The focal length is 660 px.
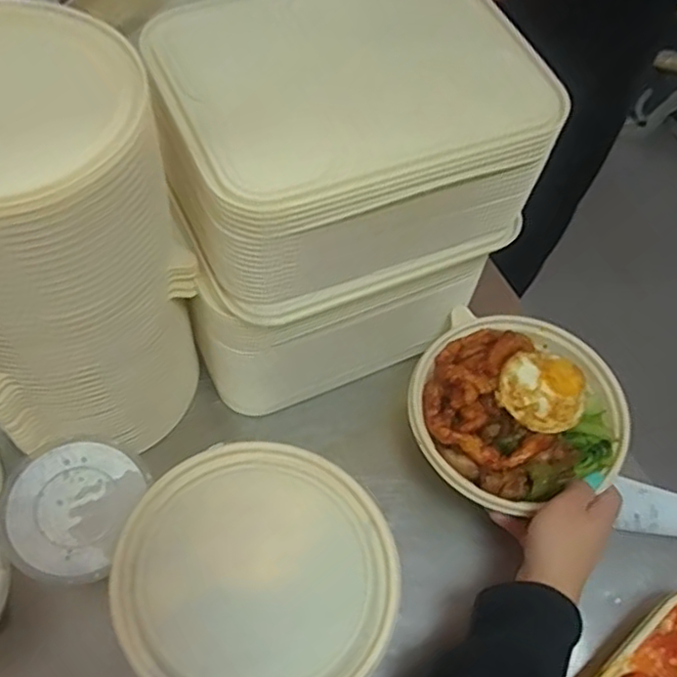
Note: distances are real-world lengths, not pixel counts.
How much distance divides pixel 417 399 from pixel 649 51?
76.2cm

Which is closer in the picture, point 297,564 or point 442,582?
point 297,564

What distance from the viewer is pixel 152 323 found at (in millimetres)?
468

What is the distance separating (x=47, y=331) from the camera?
0.410 meters

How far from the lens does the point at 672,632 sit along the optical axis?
484mm

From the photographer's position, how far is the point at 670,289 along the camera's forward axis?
1701 millimetres

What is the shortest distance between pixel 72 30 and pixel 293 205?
0.556 ft

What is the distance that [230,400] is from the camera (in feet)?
1.880

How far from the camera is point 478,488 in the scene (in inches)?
20.28

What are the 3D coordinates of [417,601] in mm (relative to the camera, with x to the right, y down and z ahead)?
(64, 215, 516)

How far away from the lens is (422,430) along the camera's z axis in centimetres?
54.2

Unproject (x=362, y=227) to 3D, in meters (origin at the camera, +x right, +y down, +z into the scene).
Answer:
(0.015, -0.070, 0.445)

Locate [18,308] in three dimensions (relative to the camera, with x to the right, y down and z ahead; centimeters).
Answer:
(-19.1, -1.7, 39.0)

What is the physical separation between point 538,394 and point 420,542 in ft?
0.510

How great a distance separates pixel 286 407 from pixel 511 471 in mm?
206

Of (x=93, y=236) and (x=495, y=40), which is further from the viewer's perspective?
(x=495, y=40)

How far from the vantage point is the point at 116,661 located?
0.470 m

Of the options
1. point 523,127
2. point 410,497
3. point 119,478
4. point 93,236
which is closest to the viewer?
point 93,236

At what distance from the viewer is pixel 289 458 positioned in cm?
44.4

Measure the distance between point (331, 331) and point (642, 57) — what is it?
782 millimetres

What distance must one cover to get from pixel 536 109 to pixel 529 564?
0.305 meters

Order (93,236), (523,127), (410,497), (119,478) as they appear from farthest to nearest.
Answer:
1. (410,497)
2. (119,478)
3. (523,127)
4. (93,236)

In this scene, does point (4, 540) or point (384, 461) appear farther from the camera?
point (384, 461)
